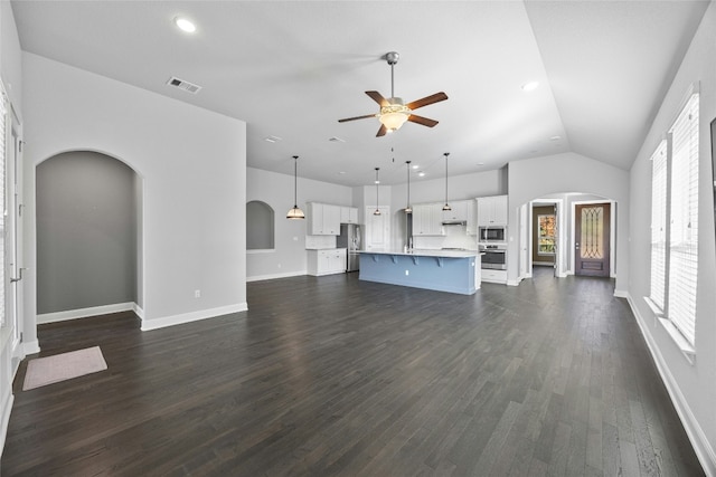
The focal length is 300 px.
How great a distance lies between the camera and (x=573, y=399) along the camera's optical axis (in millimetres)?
2395

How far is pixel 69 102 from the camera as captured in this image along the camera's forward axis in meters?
3.45

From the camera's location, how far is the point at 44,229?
4.42m

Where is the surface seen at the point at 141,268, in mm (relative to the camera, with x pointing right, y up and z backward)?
(-3077, -429, -4266)

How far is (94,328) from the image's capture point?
162 inches

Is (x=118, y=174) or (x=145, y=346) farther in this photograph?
(x=118, y=174)

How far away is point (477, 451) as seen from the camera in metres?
1.81

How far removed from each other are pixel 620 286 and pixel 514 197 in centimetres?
293

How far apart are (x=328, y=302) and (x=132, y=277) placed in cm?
340

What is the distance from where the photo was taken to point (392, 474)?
164 centimetres

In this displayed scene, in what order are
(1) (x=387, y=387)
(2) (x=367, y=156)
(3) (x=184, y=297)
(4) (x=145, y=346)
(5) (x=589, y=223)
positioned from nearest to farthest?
1. (1) (x=387, y=387)
2. (4) (x=145, y=346)
3. (3) (x=184, y=297)
4. (2) (x=367, y=156)
5. (5) (x=589, y=223)

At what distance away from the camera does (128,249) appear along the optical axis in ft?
16.9

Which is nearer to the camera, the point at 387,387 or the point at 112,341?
the point at 387,387

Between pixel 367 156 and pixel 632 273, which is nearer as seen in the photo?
pixel 632 273

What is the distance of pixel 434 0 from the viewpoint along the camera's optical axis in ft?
7.77

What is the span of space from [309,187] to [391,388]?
806 cm

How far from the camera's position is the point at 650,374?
111 inches

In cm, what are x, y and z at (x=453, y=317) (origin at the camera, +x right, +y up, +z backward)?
(149, -123, -466)

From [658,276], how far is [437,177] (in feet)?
22.1

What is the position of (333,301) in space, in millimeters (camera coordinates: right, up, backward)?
(-468, -1220, -5844)

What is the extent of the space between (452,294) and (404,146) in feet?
10.9

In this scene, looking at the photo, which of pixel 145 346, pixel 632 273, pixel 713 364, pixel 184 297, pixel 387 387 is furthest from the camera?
pixel 632 273

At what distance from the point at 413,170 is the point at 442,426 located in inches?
293
